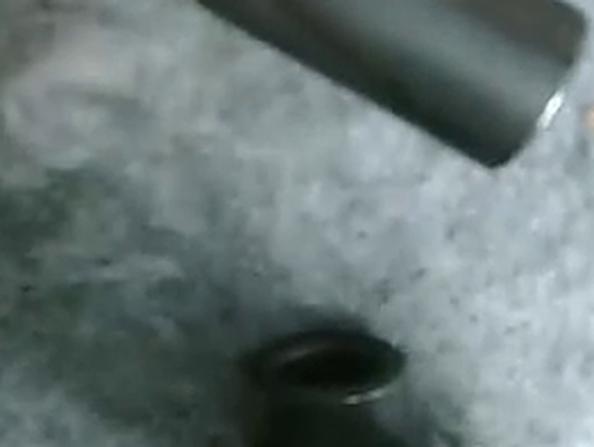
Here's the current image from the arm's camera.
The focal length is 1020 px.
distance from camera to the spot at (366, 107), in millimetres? 112
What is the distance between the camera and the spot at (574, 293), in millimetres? 116
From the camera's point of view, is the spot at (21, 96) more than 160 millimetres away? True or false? false
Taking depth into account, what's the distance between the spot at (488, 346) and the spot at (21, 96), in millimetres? 60
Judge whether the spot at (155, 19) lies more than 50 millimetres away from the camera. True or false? true
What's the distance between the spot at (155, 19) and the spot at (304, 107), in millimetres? 18
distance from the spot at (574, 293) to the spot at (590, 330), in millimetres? 5
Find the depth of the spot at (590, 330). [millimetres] 117
